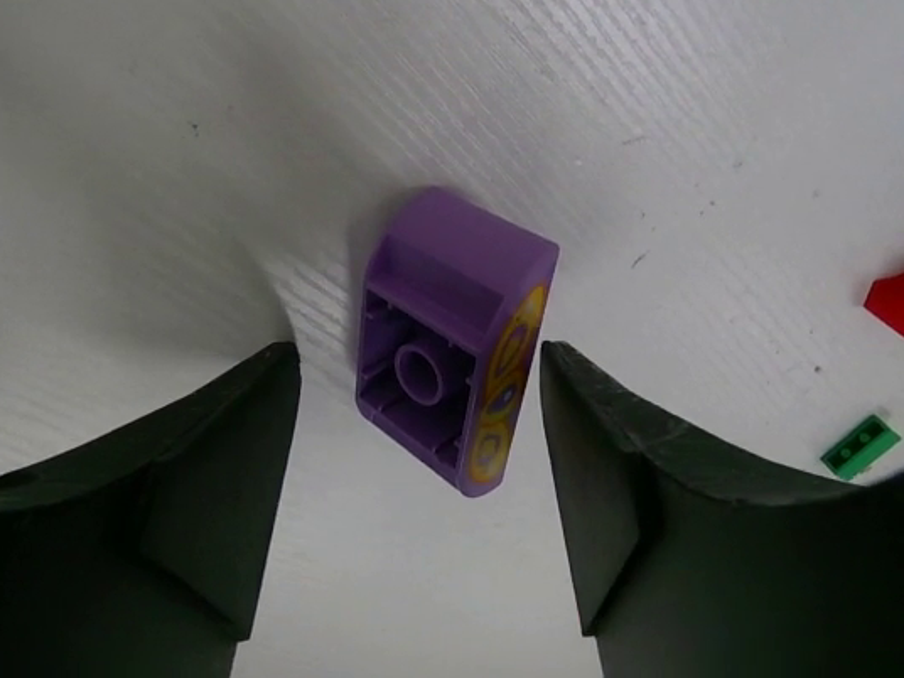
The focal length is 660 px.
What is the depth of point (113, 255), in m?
0.13
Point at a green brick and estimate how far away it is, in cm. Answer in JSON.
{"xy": [871, 441], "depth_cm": 22.1}
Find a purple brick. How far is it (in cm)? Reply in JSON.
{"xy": [456, 280], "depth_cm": 12.1}
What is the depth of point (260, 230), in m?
0.13
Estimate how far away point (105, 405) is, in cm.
14.6
